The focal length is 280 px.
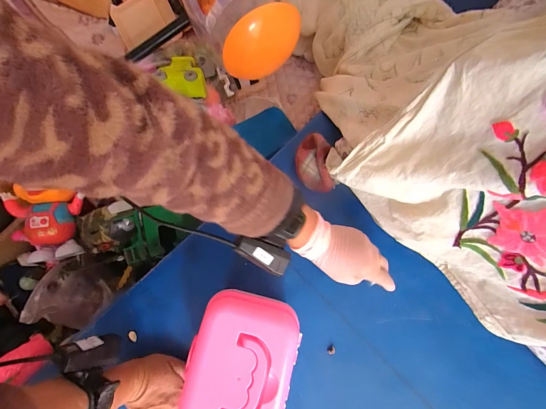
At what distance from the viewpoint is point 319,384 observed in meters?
0.427

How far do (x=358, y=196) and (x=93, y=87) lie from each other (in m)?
0.350

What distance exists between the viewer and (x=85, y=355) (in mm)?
329

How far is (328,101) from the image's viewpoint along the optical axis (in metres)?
0.489

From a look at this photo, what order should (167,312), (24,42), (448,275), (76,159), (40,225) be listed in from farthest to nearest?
1. (40,225)
2. (167,312)
3. (448,275)
4. (76,159)
5. (24,42)

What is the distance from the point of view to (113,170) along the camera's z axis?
0.660 feet

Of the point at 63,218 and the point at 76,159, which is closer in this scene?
the point at 76,159

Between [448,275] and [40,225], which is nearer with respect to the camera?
[448,275]

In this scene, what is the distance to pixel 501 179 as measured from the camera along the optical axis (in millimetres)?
245

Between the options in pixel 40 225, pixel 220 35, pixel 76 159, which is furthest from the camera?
pixel 220 35

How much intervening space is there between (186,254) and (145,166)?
0.930 ft

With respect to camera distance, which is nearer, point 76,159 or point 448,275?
point 76,159

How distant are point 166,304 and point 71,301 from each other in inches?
13.24

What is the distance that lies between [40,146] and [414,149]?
0.324 meters

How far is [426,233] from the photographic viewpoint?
35.4cm

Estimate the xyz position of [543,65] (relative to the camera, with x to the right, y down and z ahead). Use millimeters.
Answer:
(195, -100, 202)

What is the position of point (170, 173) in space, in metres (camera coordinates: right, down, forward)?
(-0.085, -0.025, 0.233)

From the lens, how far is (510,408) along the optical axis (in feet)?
1.356

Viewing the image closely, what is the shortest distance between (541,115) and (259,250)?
285 millimetres

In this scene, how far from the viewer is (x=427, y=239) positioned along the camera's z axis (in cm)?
35.6

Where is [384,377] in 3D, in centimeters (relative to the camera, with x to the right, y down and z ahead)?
(16.7, 26.0, 42.2)

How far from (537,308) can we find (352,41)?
0.519 meters

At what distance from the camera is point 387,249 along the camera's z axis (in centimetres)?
46.5
